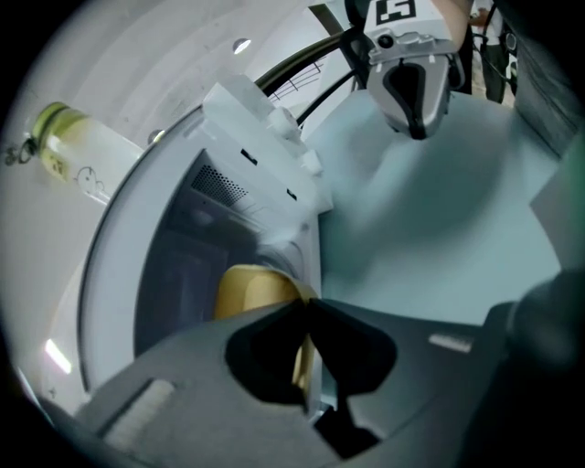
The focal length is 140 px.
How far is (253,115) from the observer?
0.388 ft

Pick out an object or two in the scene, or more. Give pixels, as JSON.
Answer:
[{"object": "yellow plastic container", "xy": [249, 288]}]

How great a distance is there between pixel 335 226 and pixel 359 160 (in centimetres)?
17.0

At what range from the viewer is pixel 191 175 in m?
0.120

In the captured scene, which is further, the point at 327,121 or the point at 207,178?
the point at 327,121

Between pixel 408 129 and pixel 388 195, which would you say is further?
pixel 388 195

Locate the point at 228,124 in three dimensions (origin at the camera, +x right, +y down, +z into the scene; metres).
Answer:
(-0.069, -0.105, 0.106)

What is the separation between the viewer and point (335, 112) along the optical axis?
42.8 centimetres

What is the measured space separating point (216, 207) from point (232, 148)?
3.53 inches

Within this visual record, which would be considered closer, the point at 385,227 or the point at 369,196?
the point at 385,227

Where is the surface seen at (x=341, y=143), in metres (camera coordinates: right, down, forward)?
(0.117, -0.251, 0.341)

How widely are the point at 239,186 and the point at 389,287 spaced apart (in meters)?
0.242

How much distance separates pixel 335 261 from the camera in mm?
236

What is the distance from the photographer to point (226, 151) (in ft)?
0.370

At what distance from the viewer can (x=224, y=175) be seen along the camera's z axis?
13.1cm

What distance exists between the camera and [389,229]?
7.91 inches

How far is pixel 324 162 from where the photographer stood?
0.350 m
